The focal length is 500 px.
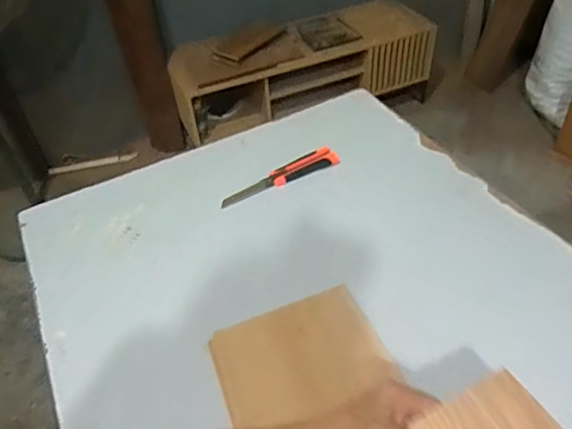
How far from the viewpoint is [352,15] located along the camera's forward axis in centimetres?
238.8

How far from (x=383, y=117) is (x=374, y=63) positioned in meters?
1.360

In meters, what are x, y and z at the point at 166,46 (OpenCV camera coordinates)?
(-0.517, -0.730, 2.170)

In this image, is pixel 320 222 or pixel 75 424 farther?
pixel 320 222

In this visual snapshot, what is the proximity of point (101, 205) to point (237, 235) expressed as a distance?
0.811 feet

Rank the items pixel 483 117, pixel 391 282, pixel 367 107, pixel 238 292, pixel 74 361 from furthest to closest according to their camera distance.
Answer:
1. pixel 483 117
2. pixel 367 107
3. pixel 391 282
4. pixel 238 292
5. pixel 74 361

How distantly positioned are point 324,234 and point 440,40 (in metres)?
2.225

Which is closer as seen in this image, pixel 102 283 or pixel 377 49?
pixel 102 283

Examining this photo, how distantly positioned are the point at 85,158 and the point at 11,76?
1.827ft

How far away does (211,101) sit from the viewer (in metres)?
2.111

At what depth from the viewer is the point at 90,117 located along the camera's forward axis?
2.240 meters

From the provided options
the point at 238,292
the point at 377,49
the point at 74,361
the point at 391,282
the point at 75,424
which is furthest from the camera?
the point at 377,49

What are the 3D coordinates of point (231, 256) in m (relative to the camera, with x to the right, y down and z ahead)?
(-0.083, 0.063, 0.754)

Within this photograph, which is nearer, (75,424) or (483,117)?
(75,424)

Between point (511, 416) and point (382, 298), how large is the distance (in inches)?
13.81

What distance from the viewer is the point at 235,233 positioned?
2.577 feet

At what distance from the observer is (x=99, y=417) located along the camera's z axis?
0.587 m

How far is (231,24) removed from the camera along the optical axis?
233.7 centimetres

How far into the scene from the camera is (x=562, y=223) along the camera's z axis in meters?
1.861

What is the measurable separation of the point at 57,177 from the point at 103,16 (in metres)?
0.705

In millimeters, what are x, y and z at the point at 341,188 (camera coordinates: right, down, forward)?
(94, -44, 836)

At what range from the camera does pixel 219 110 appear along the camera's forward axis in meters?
2.157

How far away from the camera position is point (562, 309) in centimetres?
69.9
